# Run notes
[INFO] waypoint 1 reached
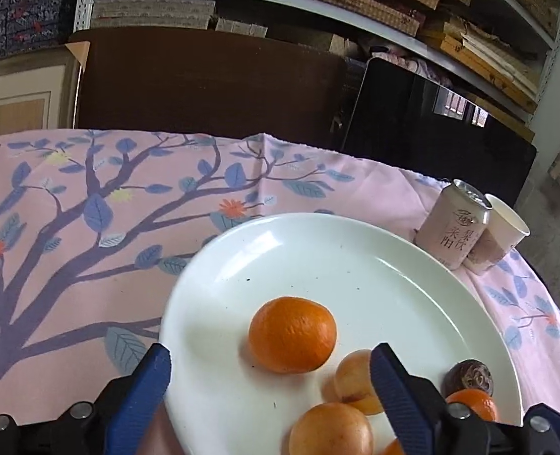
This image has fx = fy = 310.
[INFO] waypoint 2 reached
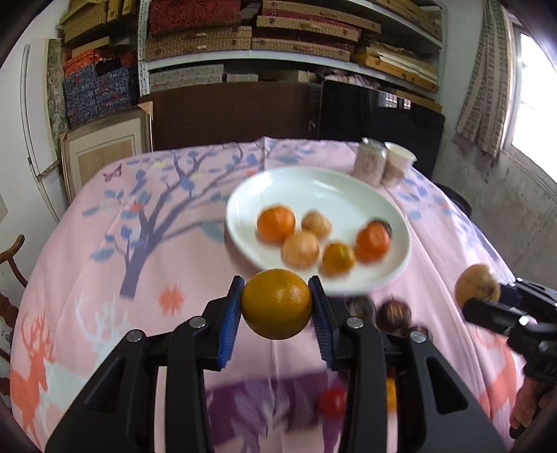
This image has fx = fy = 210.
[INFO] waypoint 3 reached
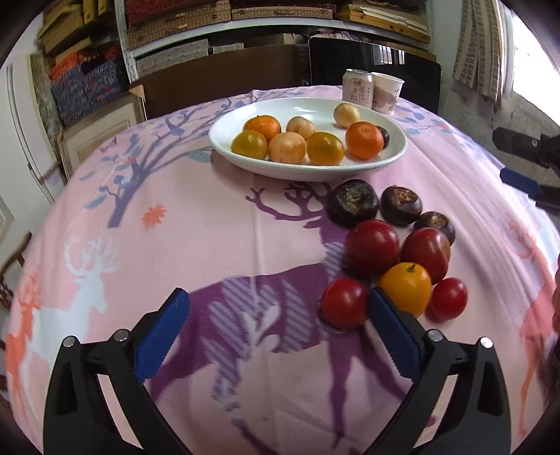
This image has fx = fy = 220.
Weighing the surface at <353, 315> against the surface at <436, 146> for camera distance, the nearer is the surface at <353, 315>.
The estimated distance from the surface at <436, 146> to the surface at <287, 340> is 14.3 in.
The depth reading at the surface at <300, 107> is 13.1 in.
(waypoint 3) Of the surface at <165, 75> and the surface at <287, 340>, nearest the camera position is the surface at <287, 340>.
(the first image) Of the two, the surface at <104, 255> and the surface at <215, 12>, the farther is the surface at <215, 12>.
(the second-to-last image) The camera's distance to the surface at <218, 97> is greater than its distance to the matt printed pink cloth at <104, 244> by 25.1 in.
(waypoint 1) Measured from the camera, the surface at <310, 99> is 37.6 in away.
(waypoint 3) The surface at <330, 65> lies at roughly 86.0 in from the camera.
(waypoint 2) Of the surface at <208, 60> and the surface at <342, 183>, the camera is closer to the surface at <342, 183>.
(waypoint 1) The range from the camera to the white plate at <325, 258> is 10.0 in.
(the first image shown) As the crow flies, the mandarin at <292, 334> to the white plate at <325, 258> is 4.6 in.
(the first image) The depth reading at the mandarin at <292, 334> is 5.7 in.
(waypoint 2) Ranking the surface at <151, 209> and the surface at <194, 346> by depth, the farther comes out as the surface at <151, 209>.
